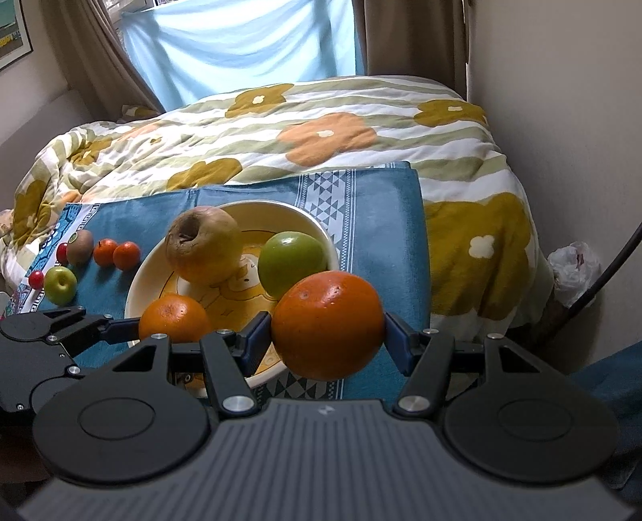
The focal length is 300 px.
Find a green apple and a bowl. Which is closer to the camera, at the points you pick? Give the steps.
Green apple: at (291, 255), depth: about 22.4 cm
Bowl: at (232, 303), depth: about 25.8 cm
Compare the depths: 22.4 < 25.8
Answer: green apple
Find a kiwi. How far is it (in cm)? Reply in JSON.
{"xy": [81, 243], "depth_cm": 32.6}
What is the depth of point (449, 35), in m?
1.018
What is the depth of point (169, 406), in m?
0.051
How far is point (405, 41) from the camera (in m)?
1.090
